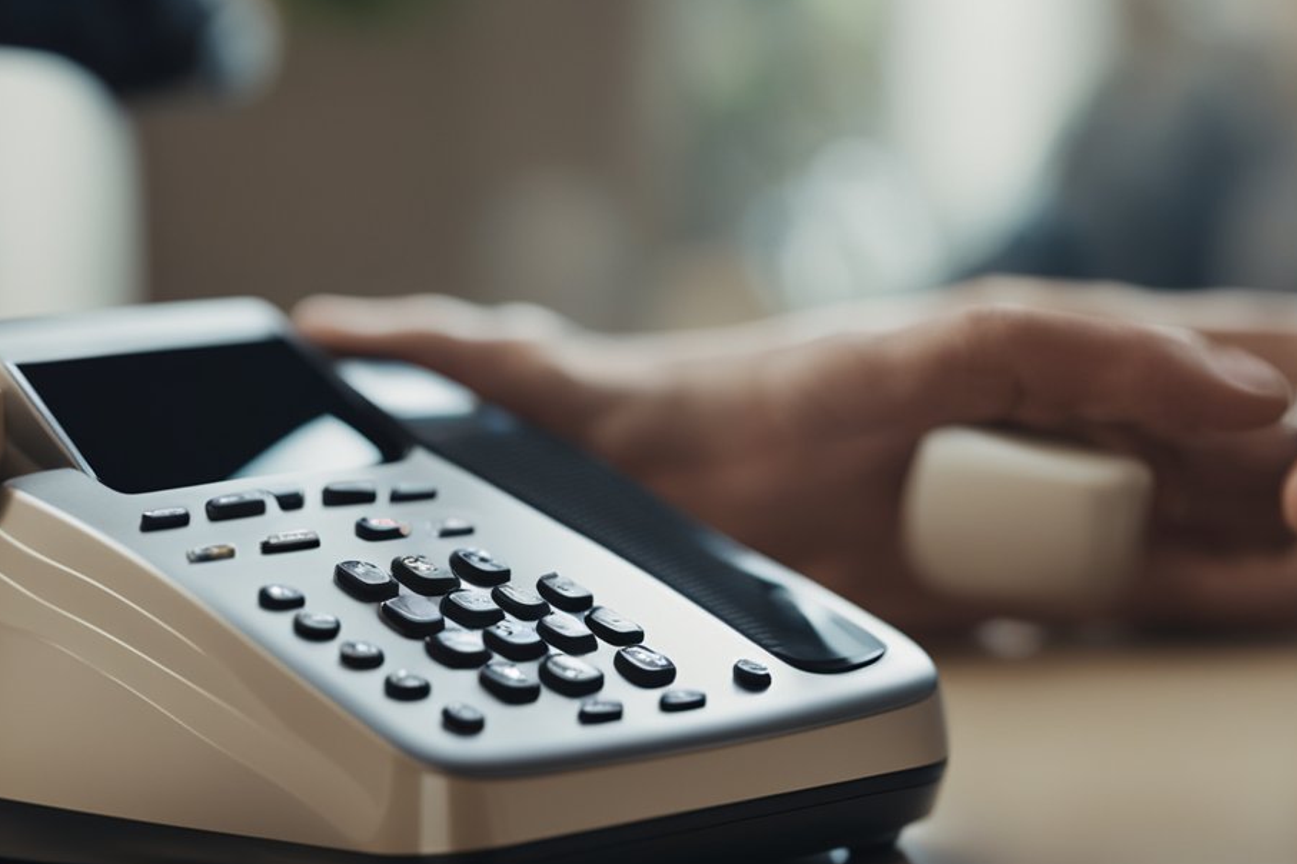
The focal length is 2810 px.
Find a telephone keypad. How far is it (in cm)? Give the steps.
Pixel: (468, 622)
Edges: (143, 512), (764, 685)
Span in the image = sqrt((764 - 143)^2 + (685 - 512)^2) = 645 px
True span ≈ 14.0 cm
Depth = focal length * true span / span in the image = 2810 * 14.0 / 645 = 61.0 cm
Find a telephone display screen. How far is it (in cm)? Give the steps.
Pixel: (206, 415)
Edges: (39, 401), (401, 439)
Span in the image = sqrt((401 - 39)^2 + (439 - 401)^2) = 364 px
True span ≈ 8.8 cm
Depth = focal length * true span / span in the image = 2810 * 8.8 / 364 = 67.9 cm
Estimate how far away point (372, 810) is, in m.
0.58
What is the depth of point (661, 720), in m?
0.60
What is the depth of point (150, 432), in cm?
66.3
